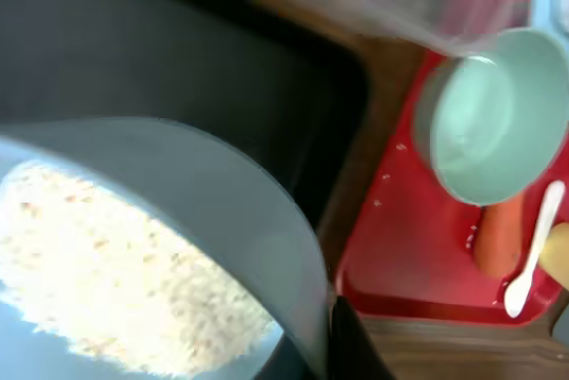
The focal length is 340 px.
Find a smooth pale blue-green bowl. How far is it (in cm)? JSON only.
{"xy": [493, 112], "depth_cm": 27.4}
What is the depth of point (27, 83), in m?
0.175
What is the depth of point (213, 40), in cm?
19.6
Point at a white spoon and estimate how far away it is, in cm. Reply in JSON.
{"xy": [516, 291], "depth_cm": 37.4}
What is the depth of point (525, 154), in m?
0.265
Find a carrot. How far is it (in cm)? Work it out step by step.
Position in the image: (498, 246)
Edge pixels: (477, 234), (520, 236)
Span in the image = √((520 − 477)² + (236 − 234)²) = 43 px
True span ≈ 3.8 cm
Distance = focal length × true span ÷ span in the image = 340 × 3.8 ÷ 43 = 30.0 cm
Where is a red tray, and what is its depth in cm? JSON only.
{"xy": [409, 276], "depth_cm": 31.9}
